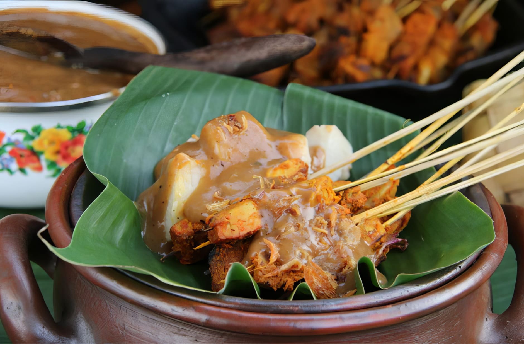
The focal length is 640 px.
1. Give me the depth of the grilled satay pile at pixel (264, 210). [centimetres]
Roughly 32.5 centimetres from the viewpoint.
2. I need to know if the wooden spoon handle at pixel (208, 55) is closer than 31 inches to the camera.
yes
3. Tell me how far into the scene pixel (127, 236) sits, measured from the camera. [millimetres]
340 millimetres from the camera.
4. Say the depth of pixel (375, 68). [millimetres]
Maybe 543 millimetres.
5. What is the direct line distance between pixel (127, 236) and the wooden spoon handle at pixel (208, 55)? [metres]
It comes to 0.177 metres.
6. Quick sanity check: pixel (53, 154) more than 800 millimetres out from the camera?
no
